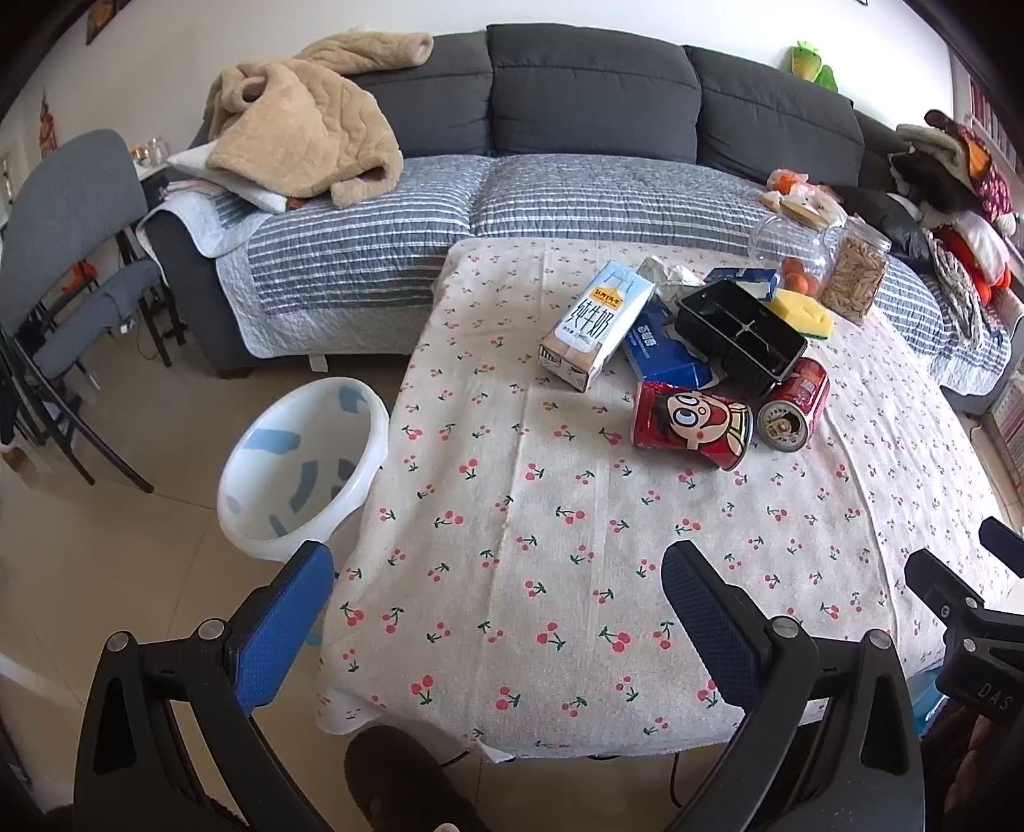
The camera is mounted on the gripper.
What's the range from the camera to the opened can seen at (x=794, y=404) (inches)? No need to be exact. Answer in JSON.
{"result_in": 9}

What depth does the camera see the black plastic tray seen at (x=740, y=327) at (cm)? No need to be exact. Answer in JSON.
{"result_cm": 31}

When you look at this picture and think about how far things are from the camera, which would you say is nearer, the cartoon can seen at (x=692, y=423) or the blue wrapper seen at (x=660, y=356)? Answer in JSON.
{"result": "cartoon can"}

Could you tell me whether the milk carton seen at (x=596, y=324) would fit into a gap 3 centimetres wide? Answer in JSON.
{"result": false}

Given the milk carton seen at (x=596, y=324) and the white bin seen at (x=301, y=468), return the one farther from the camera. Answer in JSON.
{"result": "white bin"}

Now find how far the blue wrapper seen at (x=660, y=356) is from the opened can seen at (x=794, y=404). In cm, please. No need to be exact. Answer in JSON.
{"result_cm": 12}

